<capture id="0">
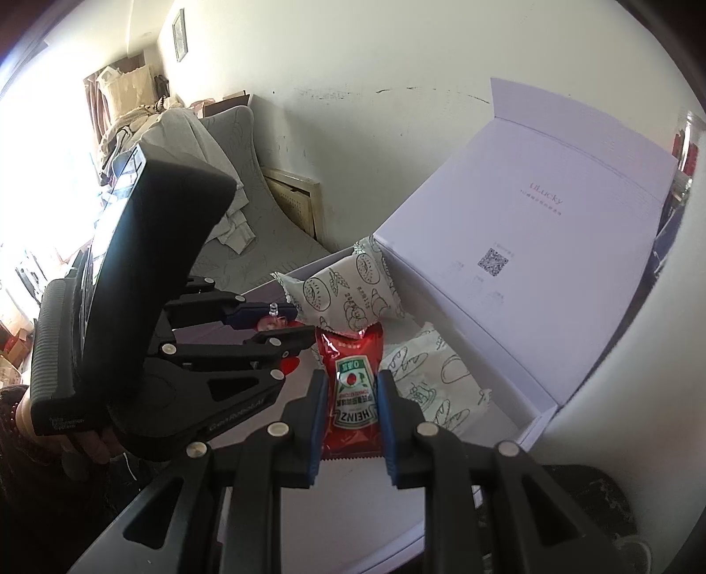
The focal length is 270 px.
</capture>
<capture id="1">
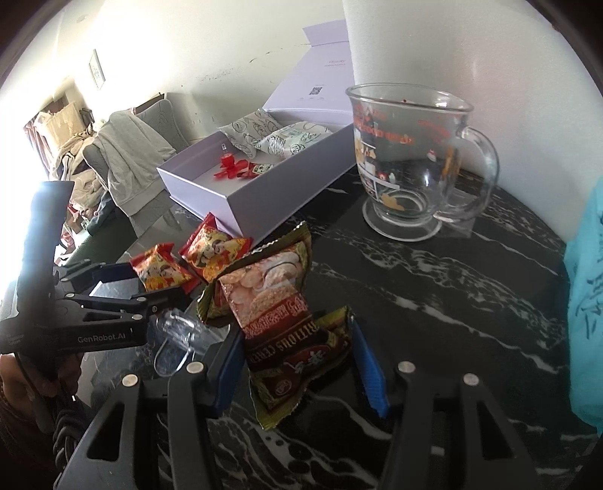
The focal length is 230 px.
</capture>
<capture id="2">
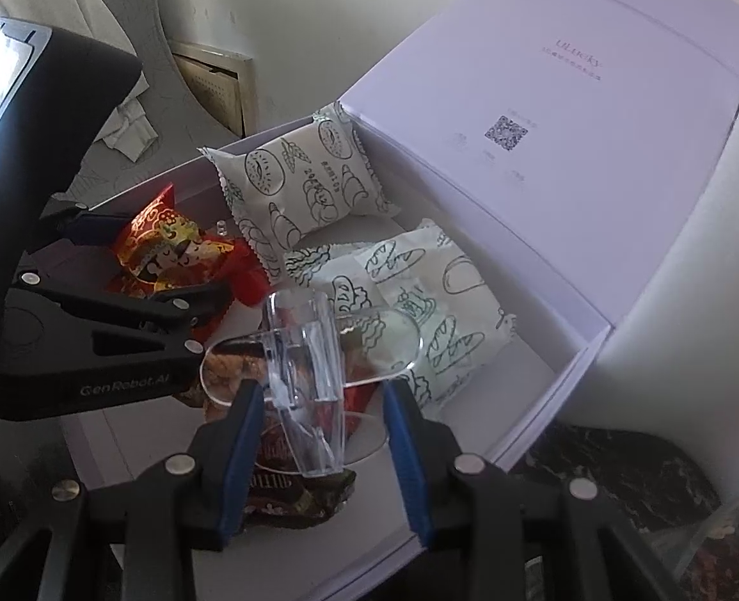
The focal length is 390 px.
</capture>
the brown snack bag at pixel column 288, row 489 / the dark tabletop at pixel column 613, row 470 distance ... 18 cm
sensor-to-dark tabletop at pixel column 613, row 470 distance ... 18 cm
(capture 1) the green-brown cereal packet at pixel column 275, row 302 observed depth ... 11 cm
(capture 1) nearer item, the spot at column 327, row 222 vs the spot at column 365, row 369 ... the spot at column 365, row 369
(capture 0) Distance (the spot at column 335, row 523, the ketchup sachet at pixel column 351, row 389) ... 12 cm
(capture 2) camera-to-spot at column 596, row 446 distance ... 19 cm
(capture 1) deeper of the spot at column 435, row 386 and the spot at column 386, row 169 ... the spot at column 386, row 169
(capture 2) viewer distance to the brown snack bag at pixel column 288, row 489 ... 12 cm
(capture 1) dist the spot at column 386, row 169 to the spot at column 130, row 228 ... 97 cm
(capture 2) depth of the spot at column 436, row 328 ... 18 cm
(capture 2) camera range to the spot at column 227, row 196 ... 21 cm
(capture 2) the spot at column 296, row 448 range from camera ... 11 cm
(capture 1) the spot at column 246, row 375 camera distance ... 14 cm
